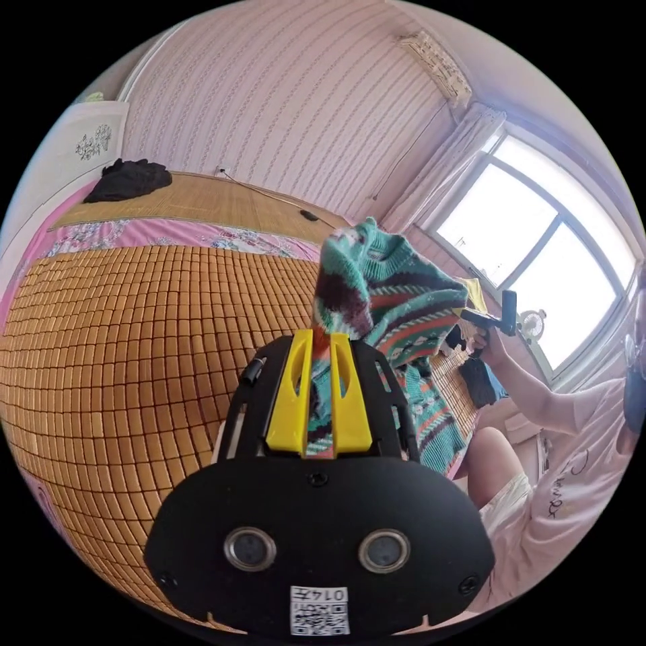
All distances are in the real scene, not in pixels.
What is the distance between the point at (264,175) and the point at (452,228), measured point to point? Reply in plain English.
The point at (264,175) and the point at (452,228) sit about 1.99 m from each other.
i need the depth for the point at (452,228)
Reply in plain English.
The distance between the lens and the point at (452,228) is 1.69 m.
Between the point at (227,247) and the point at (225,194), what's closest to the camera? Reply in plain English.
Out of the point at (227,247) and the point at (225,194), closest to the camera is the point at (227,247).
